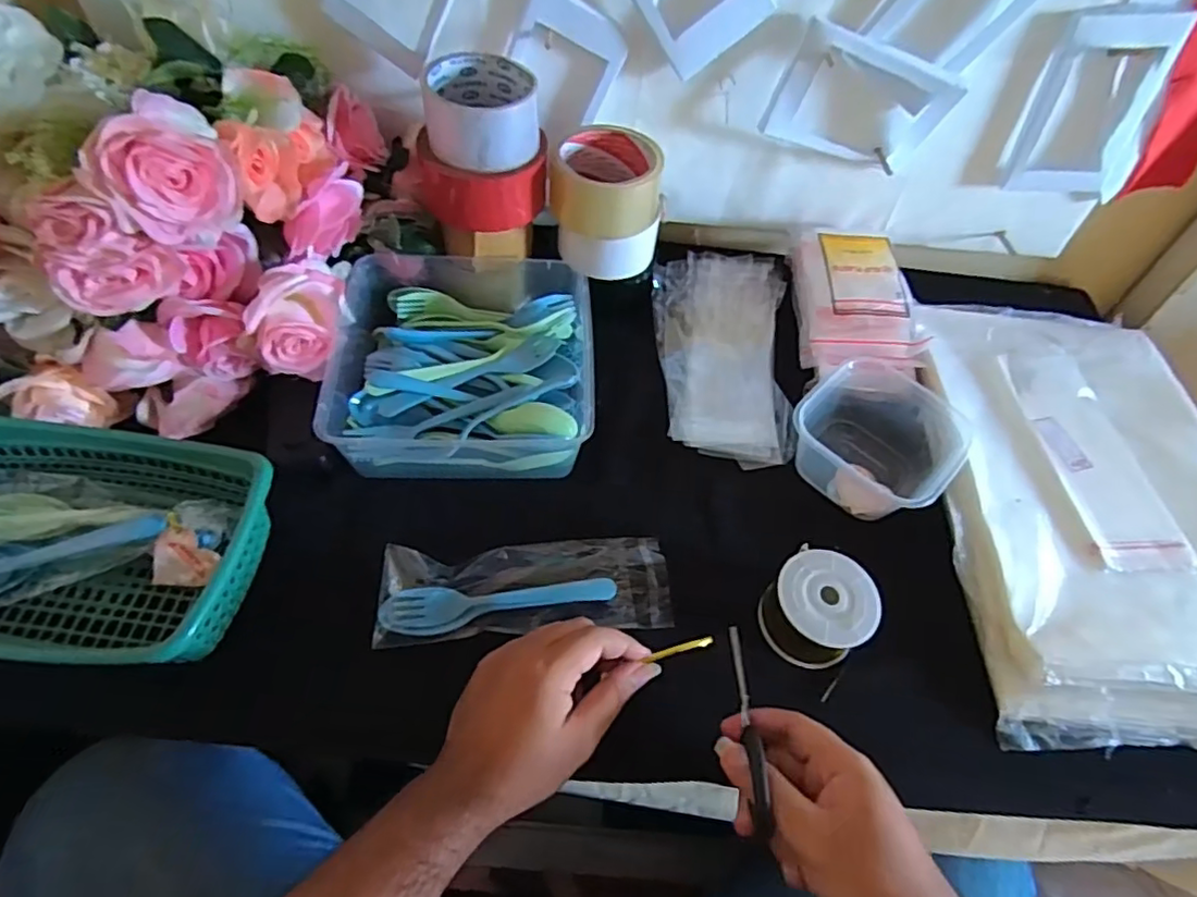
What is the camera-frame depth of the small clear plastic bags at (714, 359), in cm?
59.6
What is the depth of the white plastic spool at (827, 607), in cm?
44.4
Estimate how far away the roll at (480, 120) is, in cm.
50.6
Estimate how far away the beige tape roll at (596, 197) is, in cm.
54.9
